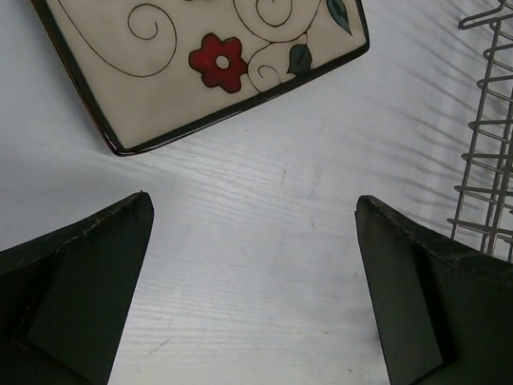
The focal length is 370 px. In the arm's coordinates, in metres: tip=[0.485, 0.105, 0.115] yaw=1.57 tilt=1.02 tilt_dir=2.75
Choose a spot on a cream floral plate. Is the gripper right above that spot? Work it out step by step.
Cream floral plate: pixel (180, 28)
Going straight down, the gripper lands at: (173, 189)
Gap right in the picture ~ 0.000 m
Gap up in the picture ~ 0.098 m
Picture right, in the arm's axes = (cos(yaw), sin(yaw)) = (cos(1.57), sin(1.57)) = (0.001, 1.000)
Picture up, in the arm's axes = (-sin(yaw), cos(yaw)) = (-1.000, 0.001)
Move = gap right * picture right + gap up * picture up = 0.000 * (0.001, 1.000) + 0.098 * (-1.000, 0.001) = (-0.098, 0.000) m
New position = tip + move = (0.485, 0.105) + (-0.098, 0.000) = (0.387, 0.105) m
Distance to move = sqrt((-0.098)**2 + 0.000**2) = 0.098 m
Lined up (within 0.02 m)? 0.098 >= 0.02, so no
